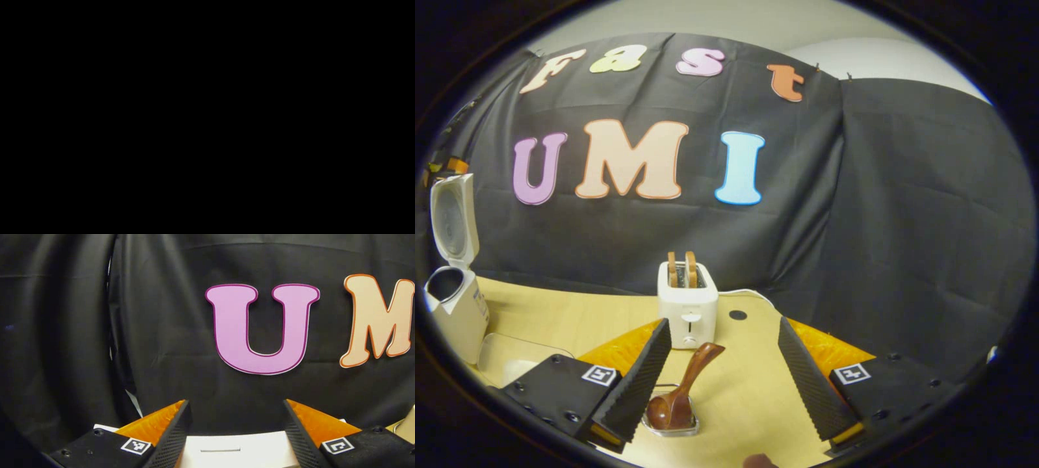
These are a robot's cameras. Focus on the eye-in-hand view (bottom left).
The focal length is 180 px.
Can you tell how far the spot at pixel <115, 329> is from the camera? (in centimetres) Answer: The depth is 49.3 cm.
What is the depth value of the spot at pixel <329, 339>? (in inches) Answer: 16.4 in or so.
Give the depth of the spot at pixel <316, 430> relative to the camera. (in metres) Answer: Close to 0.089 m.
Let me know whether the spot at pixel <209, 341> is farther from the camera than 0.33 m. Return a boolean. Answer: True
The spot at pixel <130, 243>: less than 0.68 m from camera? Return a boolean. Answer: True
